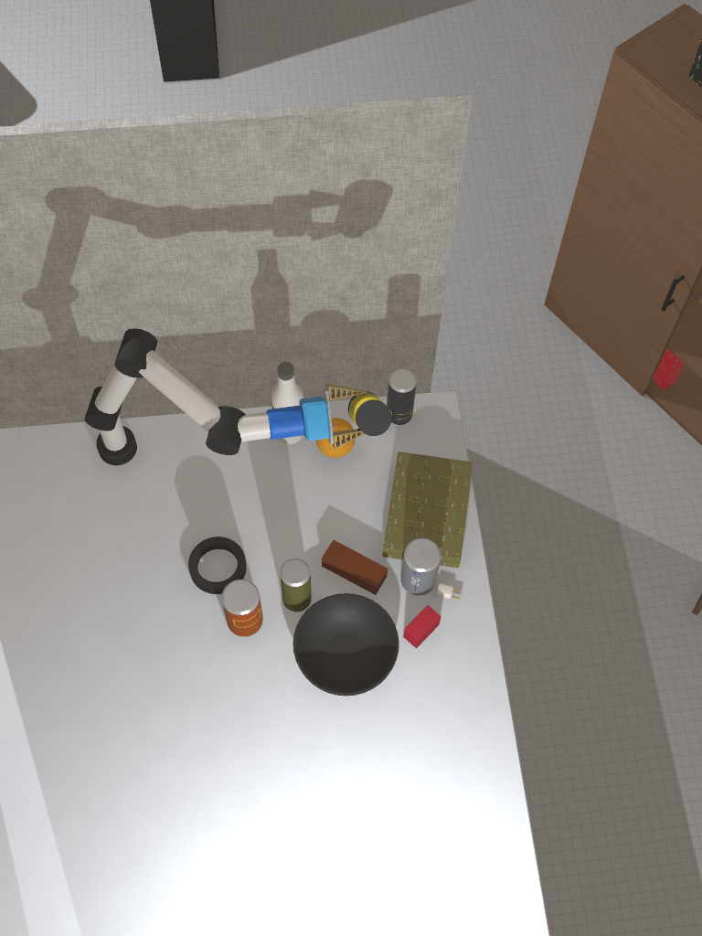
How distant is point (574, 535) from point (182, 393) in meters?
1.319

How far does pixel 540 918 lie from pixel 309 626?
0.623m

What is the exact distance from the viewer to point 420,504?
7.332ft

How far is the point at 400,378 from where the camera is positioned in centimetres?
225.1

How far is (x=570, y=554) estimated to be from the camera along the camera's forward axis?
2.915m

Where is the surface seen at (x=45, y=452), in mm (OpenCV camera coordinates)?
(-598, -31, 2320)

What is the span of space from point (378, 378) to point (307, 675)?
0.934 m

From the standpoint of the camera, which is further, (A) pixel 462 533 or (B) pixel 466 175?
(B) pixel 466 175

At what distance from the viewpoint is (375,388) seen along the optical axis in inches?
111.56

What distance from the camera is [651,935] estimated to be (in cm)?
251.5

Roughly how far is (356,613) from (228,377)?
796 millimetres

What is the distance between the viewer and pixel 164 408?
2.813 meters

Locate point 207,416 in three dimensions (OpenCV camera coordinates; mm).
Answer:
(-236, -85, 1954)

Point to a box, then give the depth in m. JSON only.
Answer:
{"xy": [428, 505], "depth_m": 2.233}

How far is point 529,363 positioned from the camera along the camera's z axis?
3.168 metres

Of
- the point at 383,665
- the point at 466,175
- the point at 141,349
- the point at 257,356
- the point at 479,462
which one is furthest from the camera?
the point at 466,175

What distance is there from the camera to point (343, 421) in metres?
2.285

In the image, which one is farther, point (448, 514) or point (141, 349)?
point (448, 514)
